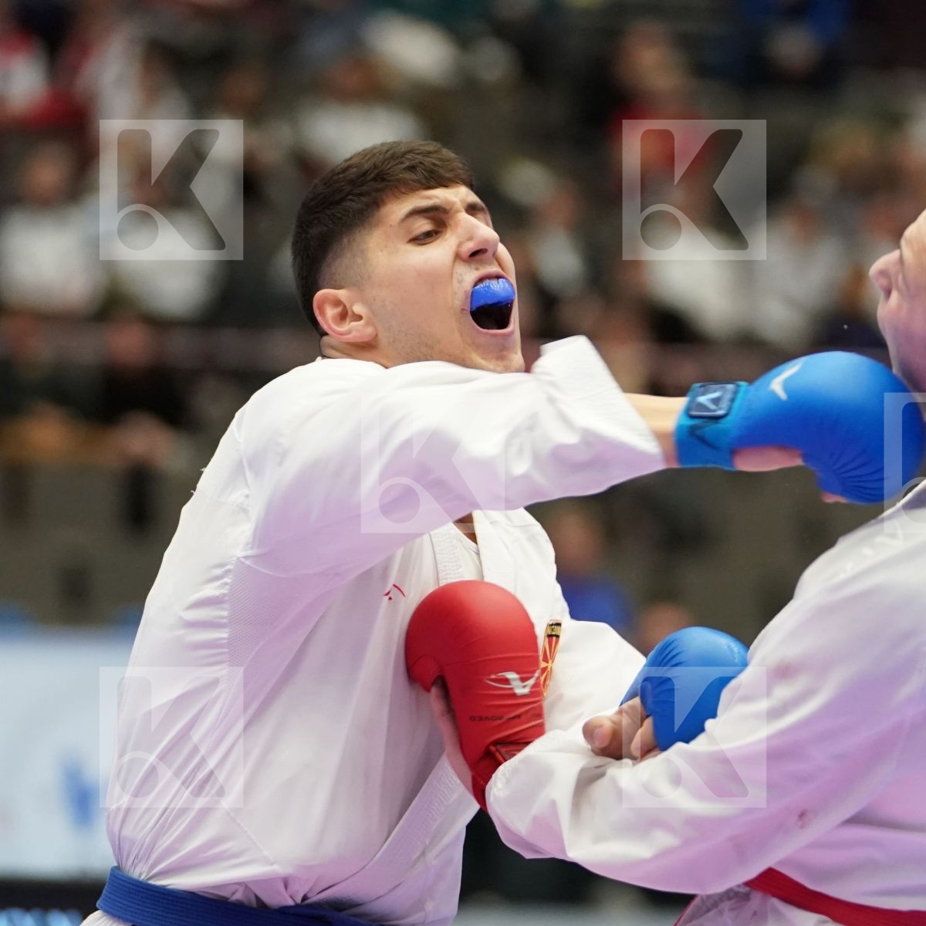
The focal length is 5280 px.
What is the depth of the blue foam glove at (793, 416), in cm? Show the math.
Opposite edges: (686, 394), (925, 444)
Physical span: about 21.2 cm
Span in pixels = sqrt((925 - 686)^2 + (444 - 394)^2) = 244 px
Depth = focal length * physical span / span in pixels = 5280 * 21.2 / 244 = 458.8 cm
